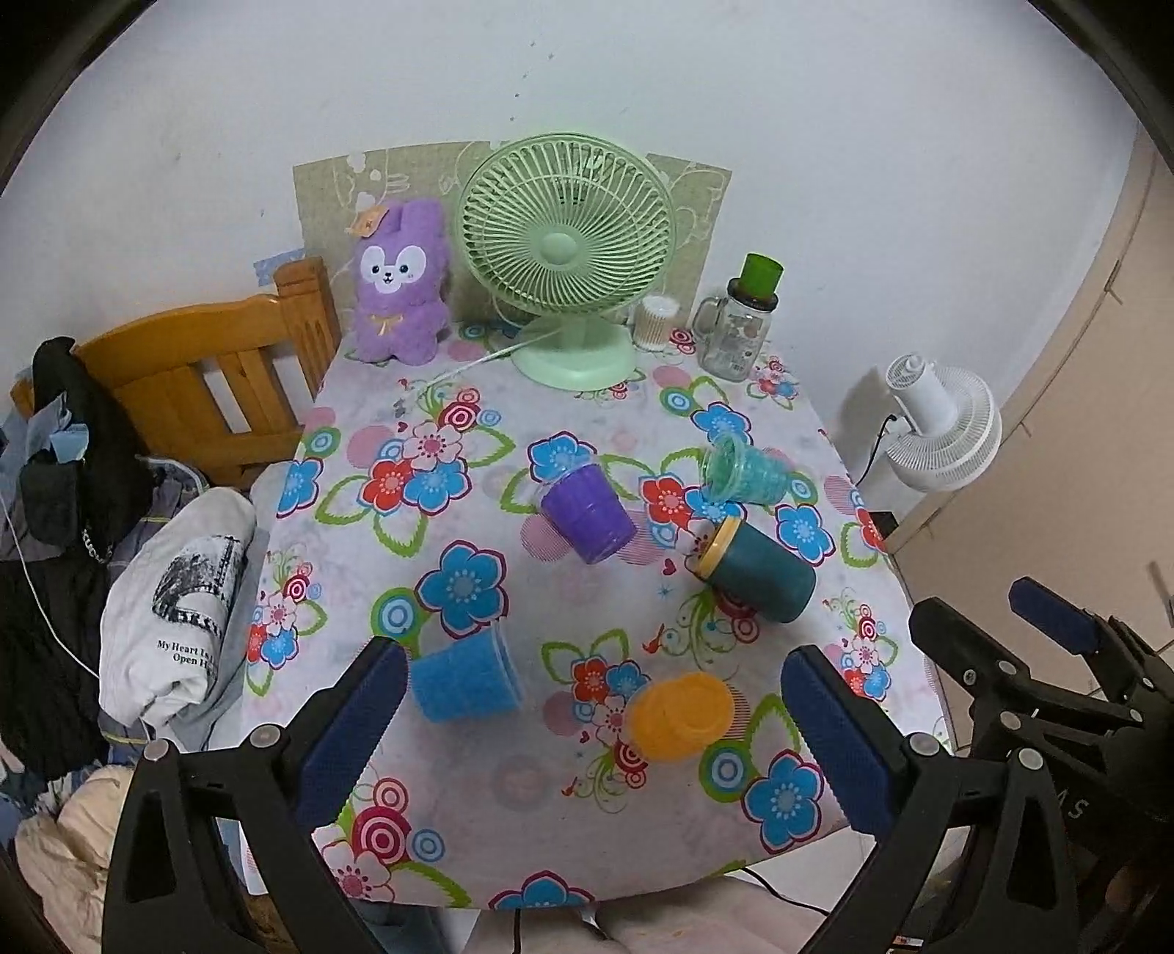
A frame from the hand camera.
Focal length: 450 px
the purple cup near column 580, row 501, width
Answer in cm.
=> Approximately 6.1 cm.
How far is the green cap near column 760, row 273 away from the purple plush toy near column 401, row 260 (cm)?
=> Approximately 45.6 cm.
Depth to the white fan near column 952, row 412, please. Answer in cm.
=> Approximately 65.3 cm.
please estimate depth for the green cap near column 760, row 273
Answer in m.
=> Approximately 0.493 m.
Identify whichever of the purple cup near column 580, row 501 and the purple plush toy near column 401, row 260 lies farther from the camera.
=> The purple plush toy.
